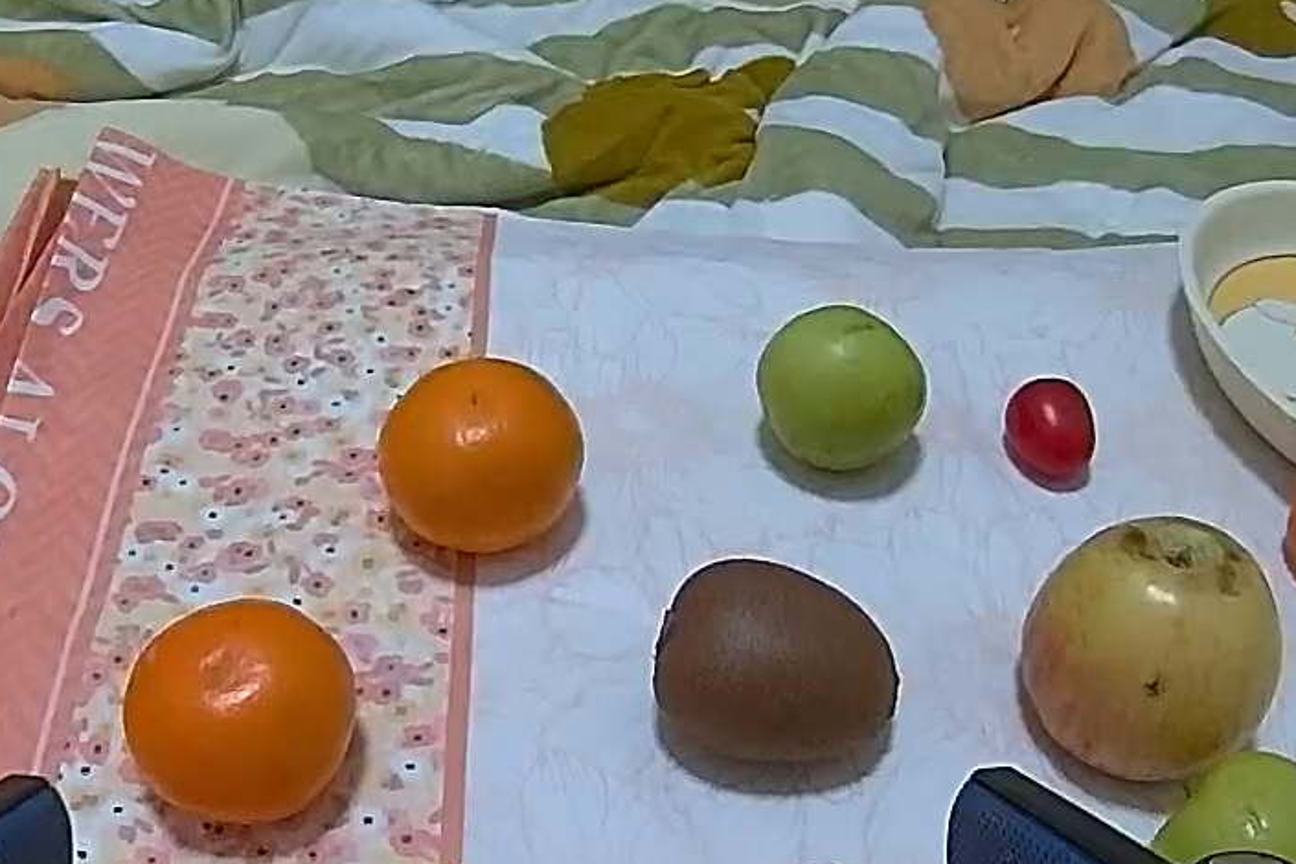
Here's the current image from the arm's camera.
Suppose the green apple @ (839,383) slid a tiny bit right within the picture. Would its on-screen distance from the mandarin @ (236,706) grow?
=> yes
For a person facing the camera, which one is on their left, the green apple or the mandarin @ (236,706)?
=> the green apple
